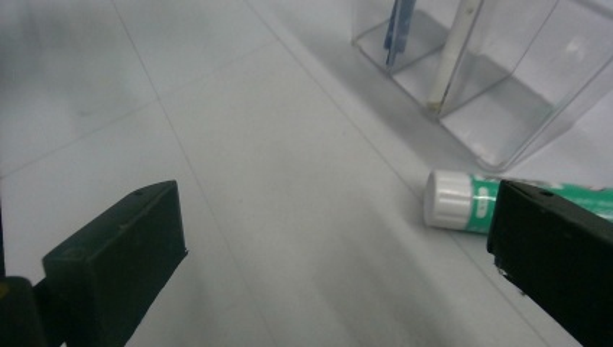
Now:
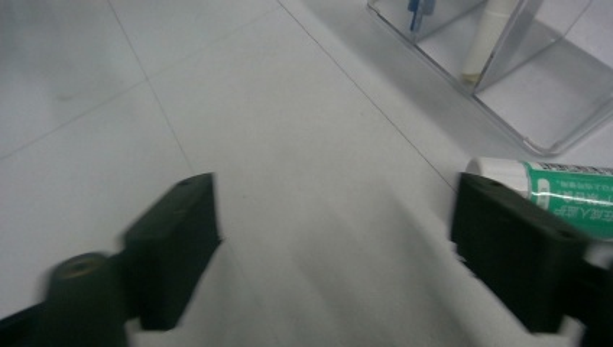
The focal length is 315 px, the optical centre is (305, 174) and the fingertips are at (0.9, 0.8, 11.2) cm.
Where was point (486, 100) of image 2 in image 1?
[448, 124]
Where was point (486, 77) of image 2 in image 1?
[445, 105]
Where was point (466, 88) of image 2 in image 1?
[431, 114]
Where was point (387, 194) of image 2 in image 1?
[362, 201]
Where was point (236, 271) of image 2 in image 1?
[231, 263]
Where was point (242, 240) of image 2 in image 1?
[237, 237]
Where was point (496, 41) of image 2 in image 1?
[450, 75]
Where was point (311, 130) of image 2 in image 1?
[300, 146]
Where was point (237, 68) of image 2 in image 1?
[238, 92]
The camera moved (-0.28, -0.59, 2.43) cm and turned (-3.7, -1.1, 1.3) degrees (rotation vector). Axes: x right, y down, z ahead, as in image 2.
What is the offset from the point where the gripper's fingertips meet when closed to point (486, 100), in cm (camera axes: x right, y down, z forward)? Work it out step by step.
Same point in image 1: (448, 124)
Lens distortion: small
Corrected for the turn = (448, 124) rotated by (3.7, 1.1, -1.3) degrees = (456, 99)
Parallax in x = 456 − 486 = -30 px
Pixels from centre = 456 − 305 = 151 px
Depth = (focal length × move right − pixels from centre × move ahead) ÷ parallax = (315 × (-0.28) − 151 × 2.43) ÷ (-30) = (-88.2 − 366.93) ÷ (-30) = -455.13 ÷ (-30) = 15.2 cm
Right of the camera = (x − centre x) × depth ÷ focal length = (486 − 305) × 15.2 ÷ 315 = 8.7 cm
Down from the camera = (y − centre y) × depth ÷ focal length = (100 − 174) × 15.2 ÷ 315 = -3.6 cm
From the fingertips = (right, down, depth) − fingertips = (8.7, -3.6, 15.2) − (0.9, 0.8, 11.2) = (7.8, -4.4, 4.0) cm
Between the fingers? no
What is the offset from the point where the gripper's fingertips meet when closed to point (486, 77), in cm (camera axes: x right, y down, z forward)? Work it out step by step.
Same point in image 1: (445, 105)
Lens distortion: small
Corrected for the turn = (445, 105) rotated by (3.7, 1.1, -1.3) degrees = (453, 79)
Parallax in x = 453 − 486 = -33 px
Pixels from centre = 453 − 305 = 148 px
Depth = (focal length × move right − pixels from centre × move ahead) ÷ parallax = (315 × (-0.28) − 148 × 2.43) ÷ (-33) = (-88.2 − 359.64) ÷ (-33) = -447.84 ÷ (-33) = 13.6 cm
Right of the camera = (x − centre x) × depth ÷ focal length = (486 − 305) × 13.6 ÷ 315 = 7.8 cm
Down from the camera = (y − centre y) × depth ÷ focal length = (77 − 174) × 13.6 ÷ 315 = -4.2 cm
From the fingertips = (right, down, depth) − fingertips = (7.8, -4.2, 13.6) − (0.9, 0.8, 11.2) = (6.9, -5.0, 2.4) cm
Between the fingers? no
